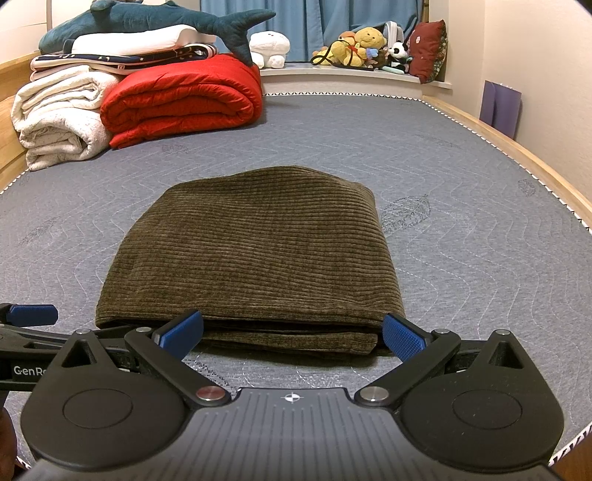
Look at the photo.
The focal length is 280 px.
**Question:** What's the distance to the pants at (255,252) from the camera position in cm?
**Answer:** 30.0cm

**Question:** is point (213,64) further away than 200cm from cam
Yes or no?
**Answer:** no

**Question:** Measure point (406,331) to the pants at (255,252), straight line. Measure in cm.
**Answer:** 21.6cm

